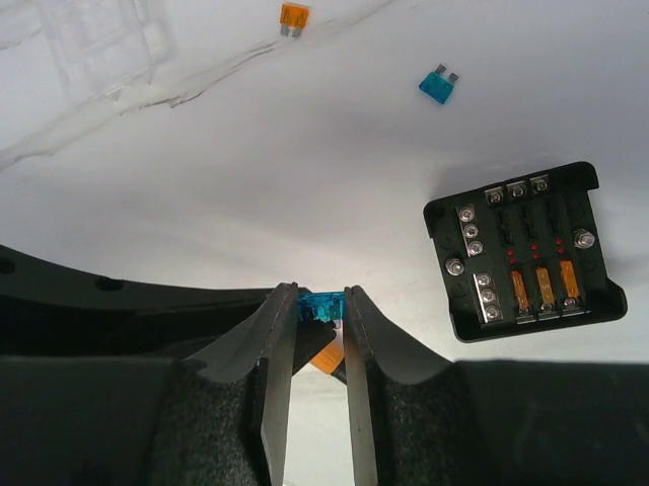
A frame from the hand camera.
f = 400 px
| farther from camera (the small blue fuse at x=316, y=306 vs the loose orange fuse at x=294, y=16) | loose orange fuse |
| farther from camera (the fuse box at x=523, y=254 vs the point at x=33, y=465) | fuse box at x=523, y=254 |
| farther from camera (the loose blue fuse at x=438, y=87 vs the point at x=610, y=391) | loose blue fuse at x=438, y=87 |
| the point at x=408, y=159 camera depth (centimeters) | 25.7 |
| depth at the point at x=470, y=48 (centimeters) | 23.7 |
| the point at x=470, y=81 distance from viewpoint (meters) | 0.240 |
